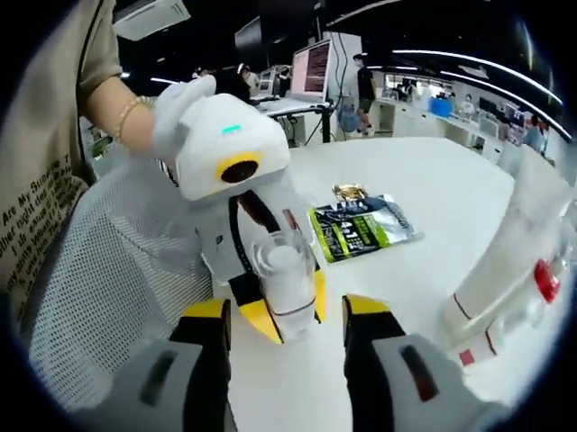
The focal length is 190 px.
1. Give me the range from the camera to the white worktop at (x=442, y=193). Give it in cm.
30.9 centimetres, roughly.
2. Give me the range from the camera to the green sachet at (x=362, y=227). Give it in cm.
26.2 centimetres, roughly.
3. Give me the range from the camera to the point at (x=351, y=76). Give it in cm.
301.0 centimetres, roughly.
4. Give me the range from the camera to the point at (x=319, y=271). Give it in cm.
14.6 centimetres, roughly.
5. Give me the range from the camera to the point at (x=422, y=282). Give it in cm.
17.4 centimetres, roughly.
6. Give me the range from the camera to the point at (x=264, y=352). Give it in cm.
14.4 centimetres, roughly.
